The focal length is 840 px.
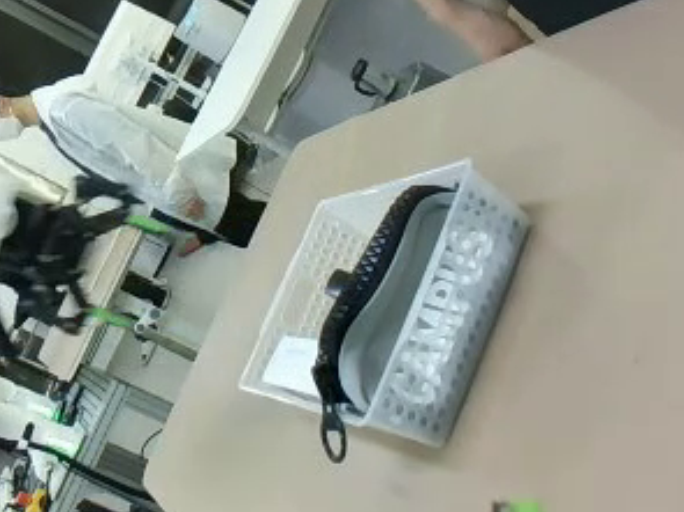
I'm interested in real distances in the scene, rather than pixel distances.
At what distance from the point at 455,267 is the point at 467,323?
42mm

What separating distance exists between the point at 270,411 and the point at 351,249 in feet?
0.689

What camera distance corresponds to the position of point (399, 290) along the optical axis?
615 mm

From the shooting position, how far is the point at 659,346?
46.1cm

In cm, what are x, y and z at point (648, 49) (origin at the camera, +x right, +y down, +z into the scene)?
(23.8, -15.7, 60.1)

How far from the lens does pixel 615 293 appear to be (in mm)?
517

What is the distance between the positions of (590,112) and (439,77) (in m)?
1.800

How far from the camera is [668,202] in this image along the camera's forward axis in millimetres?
508

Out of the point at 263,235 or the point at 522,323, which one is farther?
the point at 263,235

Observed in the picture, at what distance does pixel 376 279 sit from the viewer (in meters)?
0.614

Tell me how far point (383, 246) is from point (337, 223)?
24.6 cm

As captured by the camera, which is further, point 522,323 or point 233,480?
point 233,480

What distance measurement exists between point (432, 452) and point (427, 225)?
0.171 meters

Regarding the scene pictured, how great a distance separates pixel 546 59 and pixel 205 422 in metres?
0.650

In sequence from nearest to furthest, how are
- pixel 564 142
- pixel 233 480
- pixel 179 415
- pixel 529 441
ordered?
1. pixel 529 441
2. pixel 564 142
3. pixel 233 480
4. pixel 179 415

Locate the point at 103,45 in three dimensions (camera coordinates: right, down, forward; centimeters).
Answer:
(-155.1, -140.7, 521.6)

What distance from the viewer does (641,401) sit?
0.453 metres

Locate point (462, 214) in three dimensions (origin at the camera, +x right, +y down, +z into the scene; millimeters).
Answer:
(89, -31, 609)

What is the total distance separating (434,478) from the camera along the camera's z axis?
59.4cm

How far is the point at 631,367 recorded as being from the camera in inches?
18.64

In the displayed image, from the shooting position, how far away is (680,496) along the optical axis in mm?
395

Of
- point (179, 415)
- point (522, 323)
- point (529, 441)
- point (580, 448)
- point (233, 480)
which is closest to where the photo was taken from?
point (580, 448)

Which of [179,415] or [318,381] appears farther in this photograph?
[179,415]
